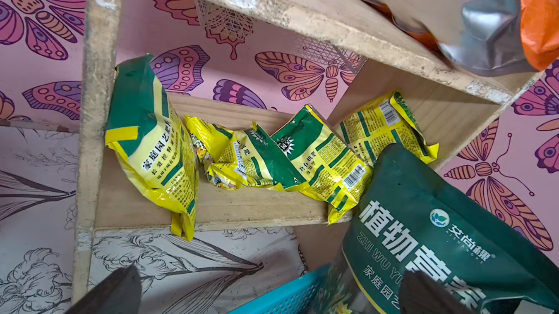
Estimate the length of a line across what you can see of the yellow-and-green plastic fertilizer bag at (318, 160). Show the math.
True span ≈ 14.2 cm
Edge pixels: (285, 124), (356, 203)
Span in pixels = √((356 - 285)² + (203 - 124)²) = 106 px
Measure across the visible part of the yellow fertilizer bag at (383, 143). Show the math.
True span ≈ 8.5 cm
Edge pixels: (362, 159), (414, 120)
Span in pixels = √((414 - 362)² + (159 - 120)²) = 65 px
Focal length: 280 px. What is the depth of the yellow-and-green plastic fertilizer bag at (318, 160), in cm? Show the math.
Depth = focal length × true span / span in pixels = 280 × 14.2 / 106 = 37.5 cm
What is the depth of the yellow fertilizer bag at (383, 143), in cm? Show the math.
Depth = focal length × true span / span in pixels = 280 × 8.5 / 65 = 36.6 cm
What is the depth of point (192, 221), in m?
0.252
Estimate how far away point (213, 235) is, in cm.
50.4
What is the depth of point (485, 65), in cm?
21.3
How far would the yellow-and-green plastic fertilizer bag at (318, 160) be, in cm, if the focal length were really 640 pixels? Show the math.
Depth = focal length × true span / span in pixels = 640 × 14.2 / 106 = 85.7 cm
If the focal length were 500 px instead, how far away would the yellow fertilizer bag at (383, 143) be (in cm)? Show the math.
Depth = focal length × true span / span in pixels = 500 × 8.5 / 65 = 65.4 cm
